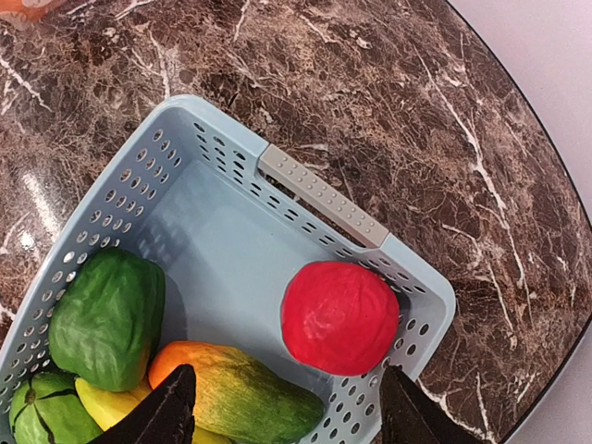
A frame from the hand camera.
- The light-blue basket at (183, 198) is the target. Which way does the red ball have to move in the image to reach it, right or left?
= left
- To line up with the banana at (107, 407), should the gripper head left or head right?
= left
- Quick one: is the light-blue basket at (183, 198) closer to the lens than the banana, or farther?
= farther
- Which vertical image direction should the gripper follow to line up with the banana?
= down
